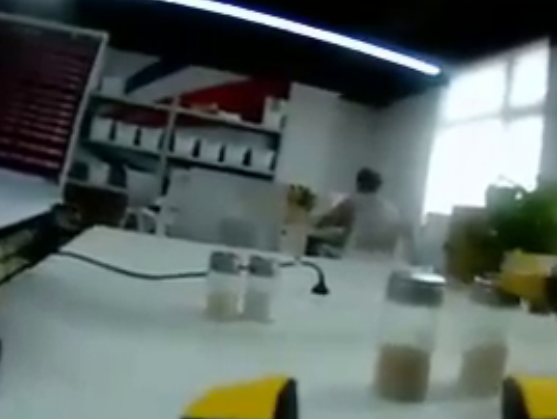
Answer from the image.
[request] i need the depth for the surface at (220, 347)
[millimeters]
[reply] Looks like 476 millimeters.
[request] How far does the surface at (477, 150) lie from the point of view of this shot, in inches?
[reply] Estimated at 151.6 inches.
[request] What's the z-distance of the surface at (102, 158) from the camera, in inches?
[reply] Estimated at 202.1 inches.
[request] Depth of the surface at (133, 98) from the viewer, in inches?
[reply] I'd estimate 206.8 inches.
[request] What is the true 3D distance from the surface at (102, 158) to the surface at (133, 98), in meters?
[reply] That's roughly 0.843 meters.
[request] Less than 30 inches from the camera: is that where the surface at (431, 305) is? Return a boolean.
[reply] True
